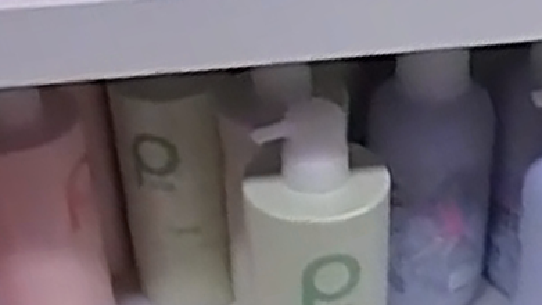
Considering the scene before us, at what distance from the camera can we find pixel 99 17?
0.439 m

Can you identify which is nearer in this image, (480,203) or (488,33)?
(488,33)

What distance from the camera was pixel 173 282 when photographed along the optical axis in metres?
0.746

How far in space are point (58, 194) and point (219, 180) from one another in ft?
0.327

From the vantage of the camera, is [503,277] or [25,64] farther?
[503,277]

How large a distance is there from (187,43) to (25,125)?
0.201 meters

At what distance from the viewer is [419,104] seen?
26.53 inches

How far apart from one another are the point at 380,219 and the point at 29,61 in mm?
243

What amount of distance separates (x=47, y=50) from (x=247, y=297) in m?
0.356

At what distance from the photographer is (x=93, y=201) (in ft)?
2.276

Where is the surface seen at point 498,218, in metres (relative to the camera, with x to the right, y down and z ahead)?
(0.149, 0.043, 0.717)

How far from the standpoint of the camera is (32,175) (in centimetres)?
63.4

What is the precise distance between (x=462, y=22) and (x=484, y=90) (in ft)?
0.703

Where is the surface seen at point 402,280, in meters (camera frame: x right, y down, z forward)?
(0.085, 0.082, 0.705)

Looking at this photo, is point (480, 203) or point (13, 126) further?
point (480, 203)

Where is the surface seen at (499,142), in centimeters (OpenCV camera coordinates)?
(14.1, -0.6, 67.7)

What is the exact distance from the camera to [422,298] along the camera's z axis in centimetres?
71.9

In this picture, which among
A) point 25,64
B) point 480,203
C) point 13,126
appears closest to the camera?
point 25,64

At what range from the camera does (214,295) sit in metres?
0.755

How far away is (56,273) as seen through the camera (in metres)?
0.687

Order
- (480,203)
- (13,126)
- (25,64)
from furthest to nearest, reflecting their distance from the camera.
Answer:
(480,203), (13,126), (25,64)

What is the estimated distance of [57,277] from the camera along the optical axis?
0.691 metres

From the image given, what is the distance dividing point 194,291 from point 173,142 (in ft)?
0.422
